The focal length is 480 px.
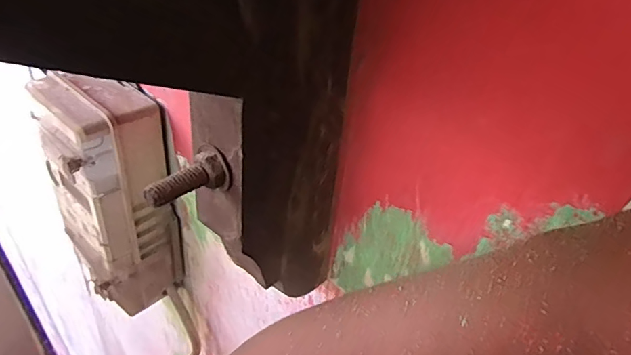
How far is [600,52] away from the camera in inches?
8.18

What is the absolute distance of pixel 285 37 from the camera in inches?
9.40

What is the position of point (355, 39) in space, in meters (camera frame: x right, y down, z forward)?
(0.024, -0.084, 0.290)

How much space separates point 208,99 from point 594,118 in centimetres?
18.8

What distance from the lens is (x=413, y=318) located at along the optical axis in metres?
0.216

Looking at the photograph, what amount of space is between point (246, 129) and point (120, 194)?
0.322 m

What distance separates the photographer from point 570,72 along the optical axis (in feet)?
0.720

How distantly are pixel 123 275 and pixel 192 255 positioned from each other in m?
0.085

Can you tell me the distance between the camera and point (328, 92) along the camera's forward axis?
0.287m

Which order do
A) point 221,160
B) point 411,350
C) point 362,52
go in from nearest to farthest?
point 411,350 < point 221,160 < point 362,52

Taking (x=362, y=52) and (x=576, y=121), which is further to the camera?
(x=362, y=52)

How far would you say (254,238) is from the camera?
0.982ft

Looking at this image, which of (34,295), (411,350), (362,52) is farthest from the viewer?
(34,295)

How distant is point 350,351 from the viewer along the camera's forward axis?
23.7 cm

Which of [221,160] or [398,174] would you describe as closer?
[221,160]

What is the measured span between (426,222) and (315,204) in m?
0.078

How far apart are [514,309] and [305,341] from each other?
0.386 ft

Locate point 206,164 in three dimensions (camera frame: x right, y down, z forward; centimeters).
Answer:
(-6.0, -0.7, 26.2)

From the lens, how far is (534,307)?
0.176m

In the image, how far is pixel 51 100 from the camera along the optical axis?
19.20 inches

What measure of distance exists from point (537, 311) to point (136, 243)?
0.495 metres

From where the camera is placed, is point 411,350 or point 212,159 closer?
point 411,350

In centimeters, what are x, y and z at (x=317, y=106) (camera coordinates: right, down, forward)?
(0.1, -4.2, 28.5)
